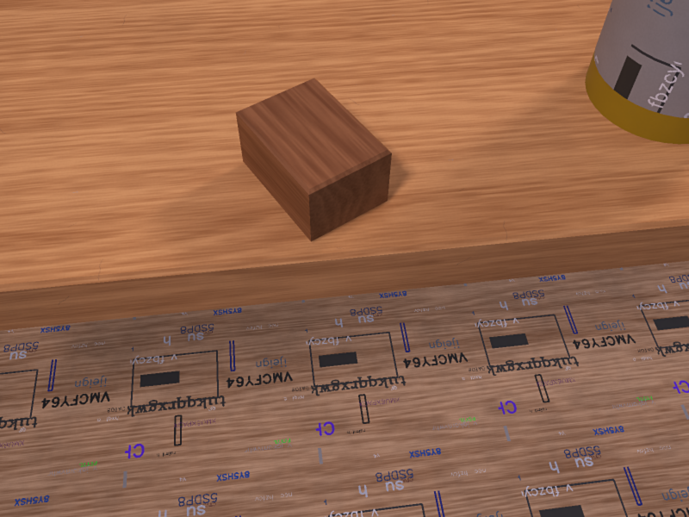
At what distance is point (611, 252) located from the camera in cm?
29.2

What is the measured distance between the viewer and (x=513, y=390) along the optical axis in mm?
1201

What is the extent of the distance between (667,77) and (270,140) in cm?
16.3

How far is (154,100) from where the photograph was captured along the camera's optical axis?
1.056 feet

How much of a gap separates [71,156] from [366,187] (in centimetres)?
13.0

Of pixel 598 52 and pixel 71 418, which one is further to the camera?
pixel 71 418

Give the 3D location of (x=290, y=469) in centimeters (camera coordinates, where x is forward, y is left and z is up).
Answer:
(111.6, 8.6, -33.5)

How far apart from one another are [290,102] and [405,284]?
8.7cm

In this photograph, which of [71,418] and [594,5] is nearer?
[594,5]

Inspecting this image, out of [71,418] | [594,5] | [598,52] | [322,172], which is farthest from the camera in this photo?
[71,418]

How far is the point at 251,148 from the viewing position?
28.0 cm

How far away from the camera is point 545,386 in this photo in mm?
1207

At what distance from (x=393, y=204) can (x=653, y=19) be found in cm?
12.4

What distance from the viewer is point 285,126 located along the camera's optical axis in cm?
26.9

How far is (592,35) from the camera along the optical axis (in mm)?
354

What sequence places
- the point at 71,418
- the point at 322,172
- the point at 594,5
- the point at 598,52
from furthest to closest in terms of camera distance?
the point at 71,418, the point at 594,5, the point at 598,52, the point at 322,172

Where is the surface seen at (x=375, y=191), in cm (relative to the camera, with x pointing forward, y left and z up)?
(27.5, -1.2, 2.6)

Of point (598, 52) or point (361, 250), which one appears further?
point (598, 52)

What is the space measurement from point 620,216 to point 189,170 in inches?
7.04

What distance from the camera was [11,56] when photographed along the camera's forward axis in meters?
0.340

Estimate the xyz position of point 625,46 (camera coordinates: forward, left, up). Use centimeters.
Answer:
(29.1, -11.7, 8.8)

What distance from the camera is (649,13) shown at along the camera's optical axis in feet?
0.898

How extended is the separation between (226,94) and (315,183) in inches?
3.88
